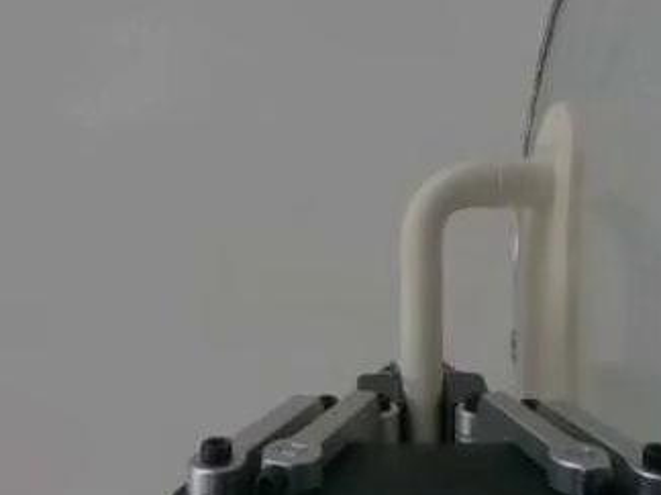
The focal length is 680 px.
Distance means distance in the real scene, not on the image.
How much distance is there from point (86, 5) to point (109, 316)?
259 mm

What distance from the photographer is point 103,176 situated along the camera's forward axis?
57.7 centimetres

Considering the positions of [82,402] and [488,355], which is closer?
[488,355]

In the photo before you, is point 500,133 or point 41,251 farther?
point 41,251

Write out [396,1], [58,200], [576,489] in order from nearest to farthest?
[576,489] < [396,1] < [58,200]

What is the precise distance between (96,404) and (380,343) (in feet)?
0.832

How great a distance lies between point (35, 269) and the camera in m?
0.597

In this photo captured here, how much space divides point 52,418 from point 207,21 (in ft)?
1.203

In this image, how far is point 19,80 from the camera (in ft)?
1.894

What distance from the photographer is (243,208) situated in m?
0.562

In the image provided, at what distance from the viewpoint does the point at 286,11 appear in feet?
1.756

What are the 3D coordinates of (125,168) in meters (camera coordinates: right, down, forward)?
(-0.168, -0.066, 0.573)

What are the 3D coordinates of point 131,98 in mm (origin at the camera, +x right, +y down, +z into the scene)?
(-162, -123, 564)

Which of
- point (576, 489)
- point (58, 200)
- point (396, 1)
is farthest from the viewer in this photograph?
point (58, 200)

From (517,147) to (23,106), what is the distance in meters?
0.409

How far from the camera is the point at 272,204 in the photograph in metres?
0.558

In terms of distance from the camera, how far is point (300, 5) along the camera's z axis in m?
0.533

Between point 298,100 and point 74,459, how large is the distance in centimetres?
37.0

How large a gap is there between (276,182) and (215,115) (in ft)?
0.243

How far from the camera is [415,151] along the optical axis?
1.749 feet

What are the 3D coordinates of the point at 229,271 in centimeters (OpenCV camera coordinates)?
(-8.2, 2.0, 57.1)

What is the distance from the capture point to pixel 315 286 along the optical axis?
56.1 cm
